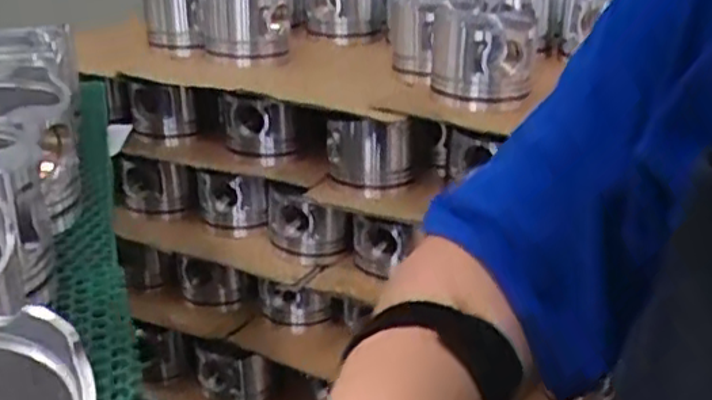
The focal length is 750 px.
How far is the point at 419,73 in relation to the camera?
0.919 meters

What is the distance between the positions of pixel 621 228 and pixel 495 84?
0.553 m

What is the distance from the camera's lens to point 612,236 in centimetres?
27.7

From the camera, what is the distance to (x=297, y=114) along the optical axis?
36.38 inches

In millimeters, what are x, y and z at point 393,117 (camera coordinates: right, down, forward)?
(40, -87, 797)

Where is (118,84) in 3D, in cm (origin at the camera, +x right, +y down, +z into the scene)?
(-29.7, -14.4, 94.7)

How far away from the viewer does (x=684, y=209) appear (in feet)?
0.834

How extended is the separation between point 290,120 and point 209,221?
0.186 meters

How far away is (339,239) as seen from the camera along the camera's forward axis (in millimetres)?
918

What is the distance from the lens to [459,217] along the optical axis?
1.093 ft

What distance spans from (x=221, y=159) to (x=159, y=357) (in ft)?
0.950

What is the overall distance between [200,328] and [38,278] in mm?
609

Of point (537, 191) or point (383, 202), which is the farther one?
point (383, 202)

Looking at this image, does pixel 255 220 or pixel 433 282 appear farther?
pixel 255 220

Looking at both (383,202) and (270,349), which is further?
(270,349)

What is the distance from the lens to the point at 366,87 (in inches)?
42.52

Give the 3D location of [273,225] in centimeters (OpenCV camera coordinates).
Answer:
(-10.6, 3.3, 96.5)

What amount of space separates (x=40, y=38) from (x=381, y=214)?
399mm

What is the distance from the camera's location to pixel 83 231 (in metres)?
0.532

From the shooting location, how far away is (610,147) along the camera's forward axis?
272 millimetres

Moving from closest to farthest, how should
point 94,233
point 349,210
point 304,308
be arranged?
point 94,233 < point 349,210 < point 304,308

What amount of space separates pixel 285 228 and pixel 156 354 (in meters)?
0.270

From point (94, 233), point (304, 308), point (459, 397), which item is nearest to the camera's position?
point (459, 397)
